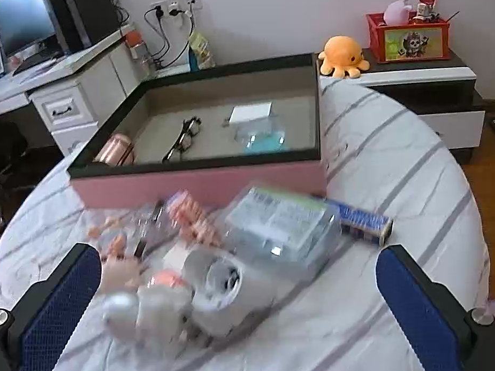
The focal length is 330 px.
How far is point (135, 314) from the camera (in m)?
0.200
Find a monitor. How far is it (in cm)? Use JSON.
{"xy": [23, 23], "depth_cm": 142.7}
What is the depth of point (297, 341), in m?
0.192
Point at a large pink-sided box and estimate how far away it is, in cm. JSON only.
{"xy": [216, 165], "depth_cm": 29.4}
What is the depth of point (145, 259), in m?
0.290
